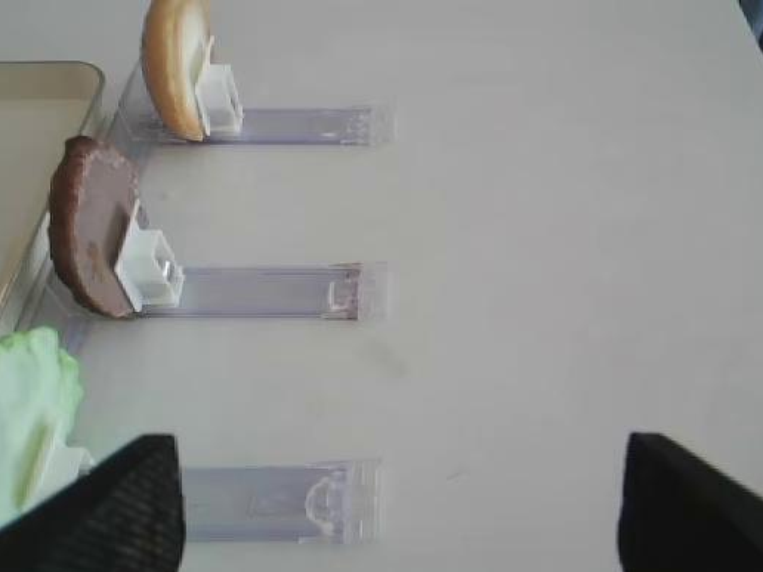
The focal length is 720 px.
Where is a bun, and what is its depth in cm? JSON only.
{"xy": [178, 33], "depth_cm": 41.7}
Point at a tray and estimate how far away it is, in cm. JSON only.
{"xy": [0, 118], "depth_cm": 50.6}
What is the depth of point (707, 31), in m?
0.569
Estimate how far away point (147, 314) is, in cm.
40.0
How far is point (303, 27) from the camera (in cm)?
57.5
